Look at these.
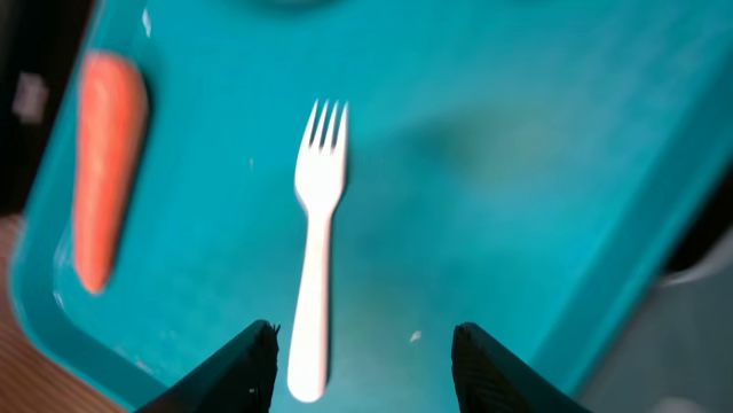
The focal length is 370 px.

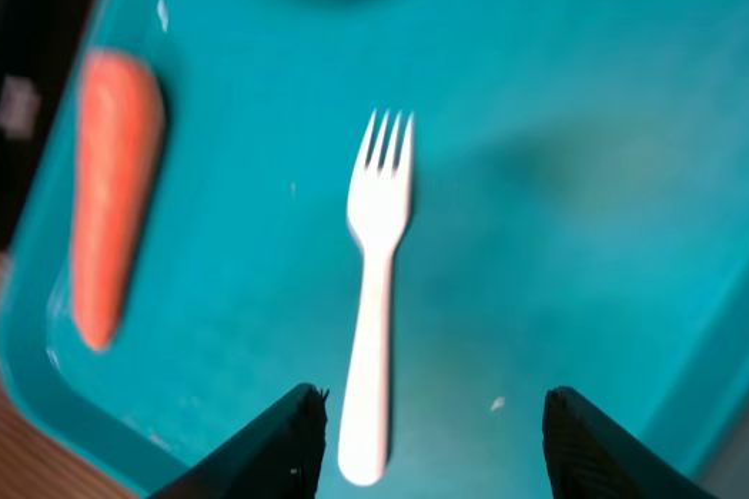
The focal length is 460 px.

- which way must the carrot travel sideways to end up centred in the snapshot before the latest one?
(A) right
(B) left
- (A)
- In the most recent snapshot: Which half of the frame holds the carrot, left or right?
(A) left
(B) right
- (A)
